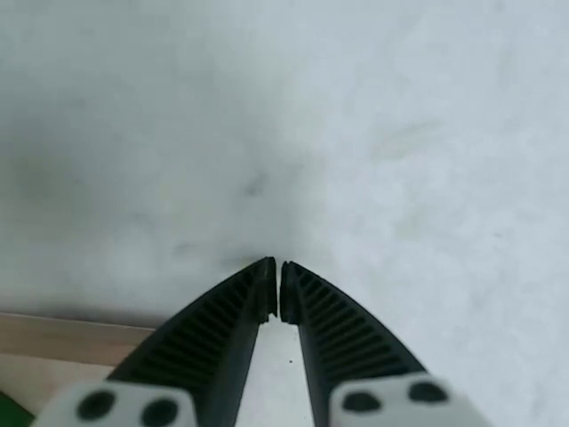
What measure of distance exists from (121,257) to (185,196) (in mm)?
34

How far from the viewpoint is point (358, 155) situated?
4.85 inches

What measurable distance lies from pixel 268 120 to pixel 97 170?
5.8 centimetres

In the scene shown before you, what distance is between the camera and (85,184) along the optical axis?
0.132m

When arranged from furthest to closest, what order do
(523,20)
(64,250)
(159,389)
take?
(64,250), (523,20), (159,389)

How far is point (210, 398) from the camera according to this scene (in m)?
0.076

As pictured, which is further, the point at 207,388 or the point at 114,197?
the point at 114,197

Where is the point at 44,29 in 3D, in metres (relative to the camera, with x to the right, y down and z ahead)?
(-0.068, -0.052, 0.117)

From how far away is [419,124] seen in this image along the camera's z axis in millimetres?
118

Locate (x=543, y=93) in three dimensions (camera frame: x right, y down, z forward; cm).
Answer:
(7.3, -3.1, 11.2)

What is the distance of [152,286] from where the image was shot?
14.6cm

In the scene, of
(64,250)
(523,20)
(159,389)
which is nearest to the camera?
(159,389)

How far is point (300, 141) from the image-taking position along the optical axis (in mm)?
124

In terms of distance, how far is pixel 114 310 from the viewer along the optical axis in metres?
0.150

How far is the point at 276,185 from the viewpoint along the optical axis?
13.0 cm

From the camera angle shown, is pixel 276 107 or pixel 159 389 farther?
pixel 276 107

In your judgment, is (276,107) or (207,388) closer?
(207,388)

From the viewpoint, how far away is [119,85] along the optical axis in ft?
0.394

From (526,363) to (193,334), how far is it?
0.122 metres

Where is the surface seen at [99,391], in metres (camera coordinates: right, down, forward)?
(-0.033, 0.033, 0.073)

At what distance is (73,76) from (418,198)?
112 millimetres

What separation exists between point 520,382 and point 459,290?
46mm

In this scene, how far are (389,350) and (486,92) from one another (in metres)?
0.076
